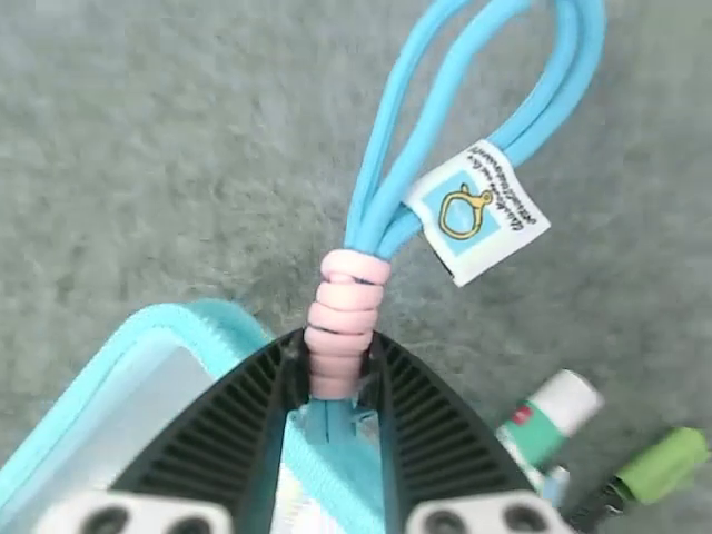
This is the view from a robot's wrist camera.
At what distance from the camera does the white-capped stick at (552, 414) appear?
20.7 cm
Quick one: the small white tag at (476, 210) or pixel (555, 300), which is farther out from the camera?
pixel (555, 300)
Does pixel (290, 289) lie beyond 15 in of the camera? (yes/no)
no
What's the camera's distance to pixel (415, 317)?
22.4 cm
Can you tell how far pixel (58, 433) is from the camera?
20.6 cm
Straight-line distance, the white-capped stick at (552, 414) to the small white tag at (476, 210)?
12.2 cm
